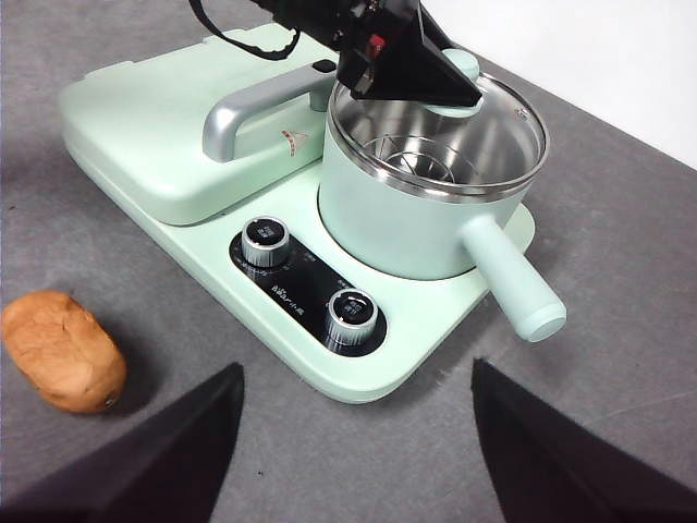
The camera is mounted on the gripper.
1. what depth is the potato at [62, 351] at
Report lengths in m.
In this image, the depth of the potato at [62, 351] is roughly 0.299 m.
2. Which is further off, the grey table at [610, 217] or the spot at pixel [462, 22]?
Of the grey table at [610, 217] and the spot at pixel [462, 22], the more remote from the camera is the spot at pixel [462, 22].
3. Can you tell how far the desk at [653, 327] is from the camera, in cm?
Along the camera's viewing axis, the desk at [653, 327] is 44.9 cm out.
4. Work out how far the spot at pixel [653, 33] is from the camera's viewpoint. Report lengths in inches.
The distance between the lens and the spot at pixel [653, 33] is 23.4 in.
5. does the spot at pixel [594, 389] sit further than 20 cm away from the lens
yes
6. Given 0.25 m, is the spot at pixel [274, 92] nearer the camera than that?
no
